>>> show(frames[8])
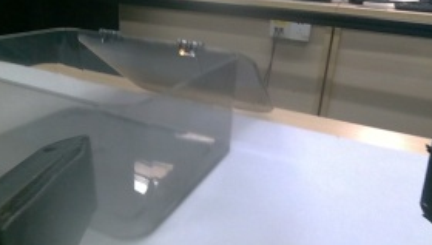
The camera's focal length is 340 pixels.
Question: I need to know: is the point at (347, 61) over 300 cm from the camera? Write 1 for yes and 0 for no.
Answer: 0

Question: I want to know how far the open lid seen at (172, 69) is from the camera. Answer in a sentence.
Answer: The camera is separated from the open lid seen at (172, 69) by 36.2 cm.

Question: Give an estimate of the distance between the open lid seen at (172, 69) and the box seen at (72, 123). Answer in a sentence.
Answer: The distance of the open lid seen at (172, 69) from the box seen at (72, 123) is about 16.9 cm.

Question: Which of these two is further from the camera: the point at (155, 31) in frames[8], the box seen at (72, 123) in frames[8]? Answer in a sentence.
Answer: Depth comparison of the point at (155, 31) in frames[8] and the box seen at (72, 123) in frames[8]: the farther is the point at (155, 31) in frames[8].

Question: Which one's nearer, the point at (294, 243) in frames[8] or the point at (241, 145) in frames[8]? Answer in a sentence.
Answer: Looking at the point at (294, 243) in frames[8] and the point at (241, 145) in frames[8], what sits nearer the lens is the point at (294, 243) in frames[8].

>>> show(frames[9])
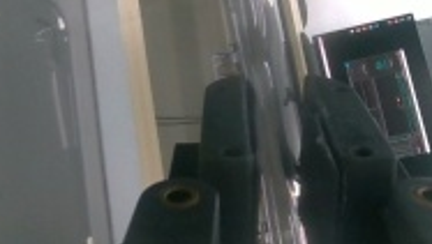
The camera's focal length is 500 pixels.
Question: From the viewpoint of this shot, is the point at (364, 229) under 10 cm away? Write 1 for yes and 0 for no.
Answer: 1

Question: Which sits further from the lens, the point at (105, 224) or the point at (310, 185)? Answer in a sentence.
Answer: Given the point at (310, 185) and the point at (105, 224), the farther one from the lens is the point at (105, 224).

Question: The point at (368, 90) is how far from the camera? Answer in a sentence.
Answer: From where the picture was taken, the point at (368, 90) is about 173.0 cm away.

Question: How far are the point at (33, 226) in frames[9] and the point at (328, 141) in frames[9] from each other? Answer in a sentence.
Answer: The distance separating the point at (33, 226) in frames[9] and the point at (328, 141) in frames[9] is roughly 20.4 cm.

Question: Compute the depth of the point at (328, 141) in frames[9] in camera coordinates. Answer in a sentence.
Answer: Relative to the camera, the point at (328, 141) in frames[9] sits at a depth of 8.3 cm.

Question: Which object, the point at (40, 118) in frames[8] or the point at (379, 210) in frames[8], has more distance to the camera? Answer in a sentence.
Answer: Of the point at (40, 118) in frames[8] and the point at (379, 210) in frames[8], the camera is farther from the point at (379, 210) in frames[8].

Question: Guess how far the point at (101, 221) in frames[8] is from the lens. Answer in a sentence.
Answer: The distance between the lens and the point at (101, 221) in frames[8] is 23.2 cm.

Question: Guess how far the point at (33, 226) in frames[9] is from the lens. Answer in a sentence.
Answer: Seen from the camera, the point at (33, 226) in frames[9] lies at a depth of 25.0 cm.

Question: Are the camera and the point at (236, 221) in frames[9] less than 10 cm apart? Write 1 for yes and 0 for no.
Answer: 1

